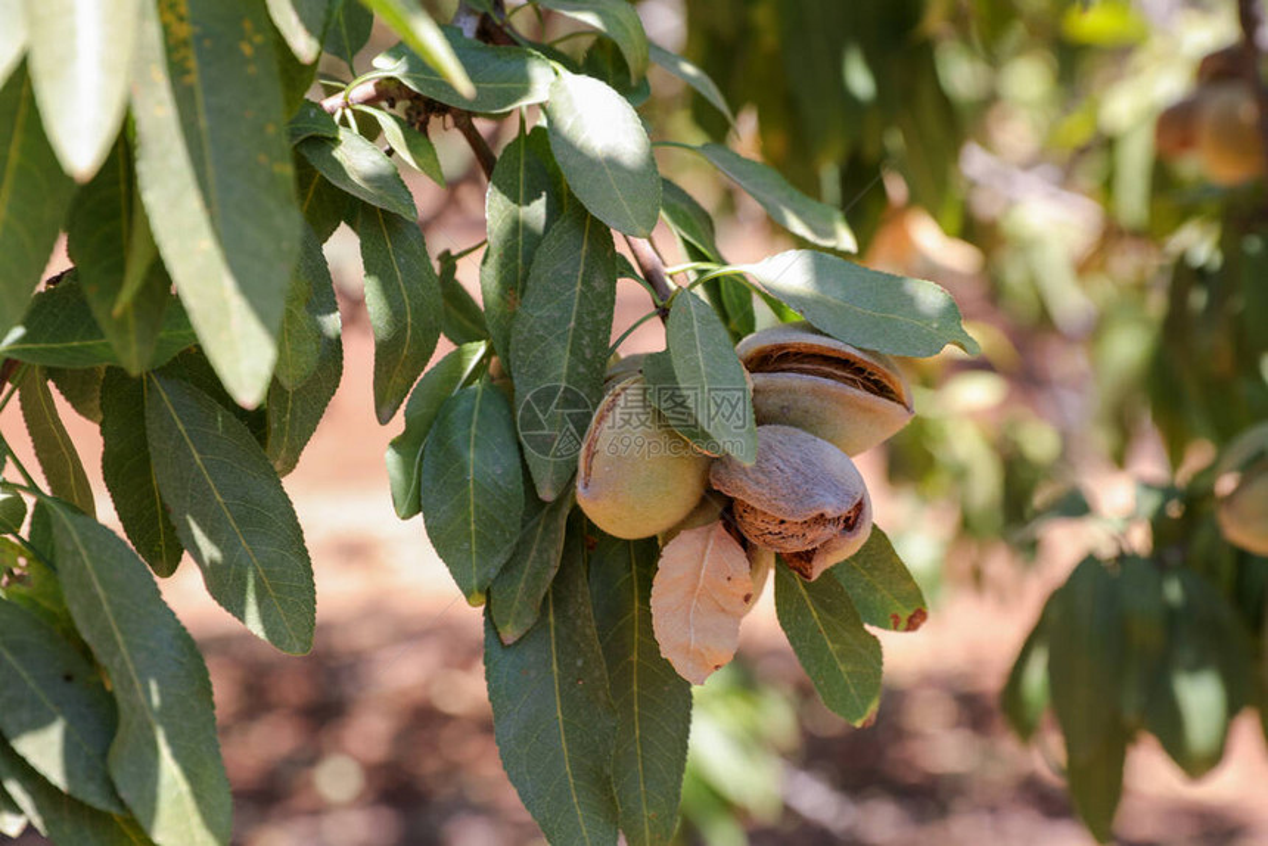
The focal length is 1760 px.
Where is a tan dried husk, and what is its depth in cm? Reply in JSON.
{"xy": [824, 386], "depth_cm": 37.8}
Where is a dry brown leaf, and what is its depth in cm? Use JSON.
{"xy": [701, 600], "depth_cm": 36.3}
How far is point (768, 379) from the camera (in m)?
0.379
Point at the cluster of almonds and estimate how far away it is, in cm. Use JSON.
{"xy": [786, 467], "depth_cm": 35.9}
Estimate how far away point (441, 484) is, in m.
0.381
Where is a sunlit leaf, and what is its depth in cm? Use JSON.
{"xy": [566, 352], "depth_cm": 38.2}
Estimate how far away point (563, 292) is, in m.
0.386
